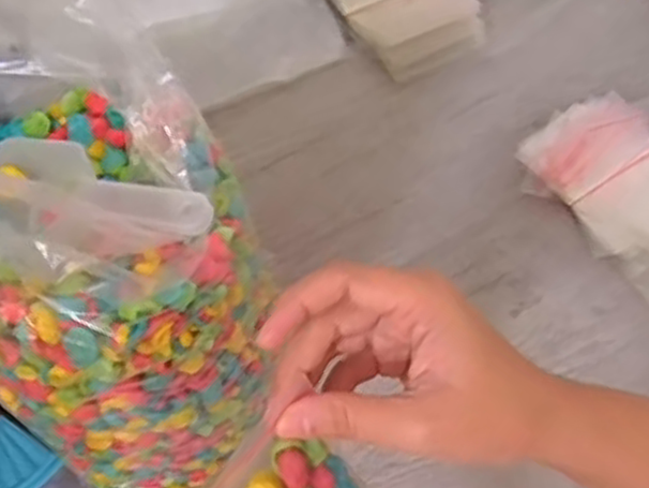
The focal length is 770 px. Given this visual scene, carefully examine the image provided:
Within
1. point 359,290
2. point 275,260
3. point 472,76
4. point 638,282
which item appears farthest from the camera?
point 472,76

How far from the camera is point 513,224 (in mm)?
642

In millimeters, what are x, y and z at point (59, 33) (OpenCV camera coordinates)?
(-118, -93, 362)

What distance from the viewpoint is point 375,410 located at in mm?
270

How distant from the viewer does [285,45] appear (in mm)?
795

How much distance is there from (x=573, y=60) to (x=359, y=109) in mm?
211

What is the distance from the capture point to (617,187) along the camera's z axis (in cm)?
62.7

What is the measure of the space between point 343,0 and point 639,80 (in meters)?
0.31

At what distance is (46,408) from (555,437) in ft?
0.81

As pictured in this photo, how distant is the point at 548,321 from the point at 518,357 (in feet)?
1.08

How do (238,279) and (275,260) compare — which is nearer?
(238,279)

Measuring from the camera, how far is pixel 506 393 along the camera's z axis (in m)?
0.28

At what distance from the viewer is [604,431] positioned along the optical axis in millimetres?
289

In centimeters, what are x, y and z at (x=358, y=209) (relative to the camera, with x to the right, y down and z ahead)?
(3.0, -2.9, 67.8)

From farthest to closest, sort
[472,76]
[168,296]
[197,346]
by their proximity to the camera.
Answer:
1. [472,76]
2. [197,346]
3. [168,296]

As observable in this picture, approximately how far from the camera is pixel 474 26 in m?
0.76

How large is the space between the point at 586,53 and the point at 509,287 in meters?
0.27

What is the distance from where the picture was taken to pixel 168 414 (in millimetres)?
414

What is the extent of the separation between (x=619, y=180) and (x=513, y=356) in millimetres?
398

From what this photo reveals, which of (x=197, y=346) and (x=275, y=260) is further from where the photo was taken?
(x=275, y=260)

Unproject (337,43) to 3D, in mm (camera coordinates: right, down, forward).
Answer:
(15, -201, 791)

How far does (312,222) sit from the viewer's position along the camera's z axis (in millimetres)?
684

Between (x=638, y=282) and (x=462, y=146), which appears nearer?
(x=638, y=282)
